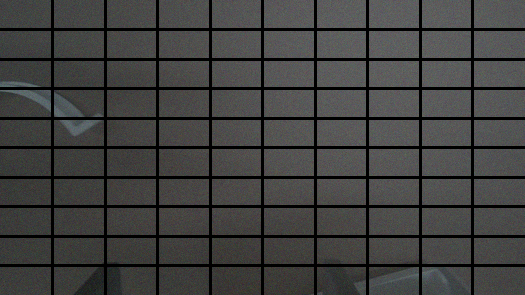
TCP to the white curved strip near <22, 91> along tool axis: 6.5 in
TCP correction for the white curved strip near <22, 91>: 7.9 in to the left; 3.6 in up
